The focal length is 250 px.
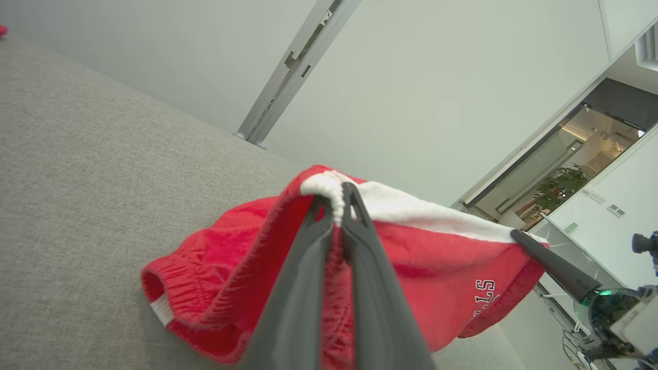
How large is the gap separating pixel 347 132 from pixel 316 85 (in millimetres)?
189

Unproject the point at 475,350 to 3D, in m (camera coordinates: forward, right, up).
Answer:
(0.384, 0.230, -0.275)

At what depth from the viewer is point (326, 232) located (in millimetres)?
79

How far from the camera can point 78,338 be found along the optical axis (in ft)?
0.426

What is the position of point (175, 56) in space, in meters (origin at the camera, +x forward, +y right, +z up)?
(0.553, -0.348, 0.270)

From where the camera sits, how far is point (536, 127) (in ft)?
3.448

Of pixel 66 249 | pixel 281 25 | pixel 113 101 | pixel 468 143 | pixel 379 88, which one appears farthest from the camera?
pixel 468 143

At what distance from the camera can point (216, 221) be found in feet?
0.785

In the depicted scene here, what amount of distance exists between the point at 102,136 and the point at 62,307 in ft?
0.545

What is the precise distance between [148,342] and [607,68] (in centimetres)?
159.9

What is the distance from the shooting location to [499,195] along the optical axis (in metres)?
4.091

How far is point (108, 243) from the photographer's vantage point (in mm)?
173

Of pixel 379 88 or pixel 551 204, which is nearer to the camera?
pixel 379 88

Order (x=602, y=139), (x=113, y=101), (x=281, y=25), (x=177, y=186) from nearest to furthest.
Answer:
(x=177, y=186) < (x=113, y=101) < (x=281, y=25) < (x=602, y=139)

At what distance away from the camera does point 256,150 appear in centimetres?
42.6

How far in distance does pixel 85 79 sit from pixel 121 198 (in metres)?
0.199

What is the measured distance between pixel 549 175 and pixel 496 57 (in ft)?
12.949

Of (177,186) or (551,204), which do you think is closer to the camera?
(177,186)

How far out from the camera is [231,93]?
2.088 feet

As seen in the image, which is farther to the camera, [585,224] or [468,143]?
[585,224]

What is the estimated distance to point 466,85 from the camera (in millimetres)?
828

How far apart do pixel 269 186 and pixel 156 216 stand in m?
0.155

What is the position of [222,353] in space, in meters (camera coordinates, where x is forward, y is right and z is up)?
(0.152, -0.067, -0.110)
